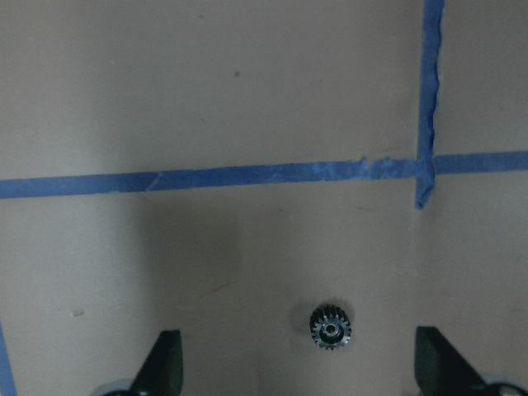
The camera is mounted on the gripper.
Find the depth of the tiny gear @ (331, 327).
It's 0.210 metres away.
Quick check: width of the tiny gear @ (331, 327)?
0.021 metres or so.
